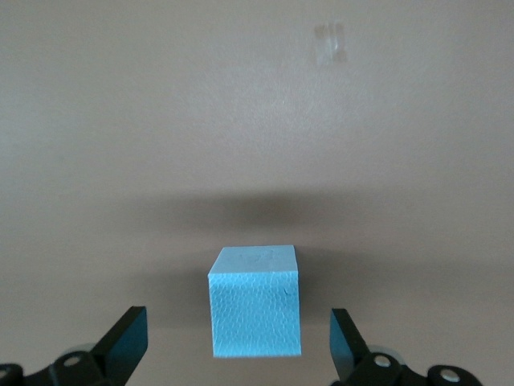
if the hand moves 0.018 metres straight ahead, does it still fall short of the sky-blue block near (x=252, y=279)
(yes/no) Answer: Yes.
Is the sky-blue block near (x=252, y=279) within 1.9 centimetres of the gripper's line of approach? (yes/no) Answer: Yes.
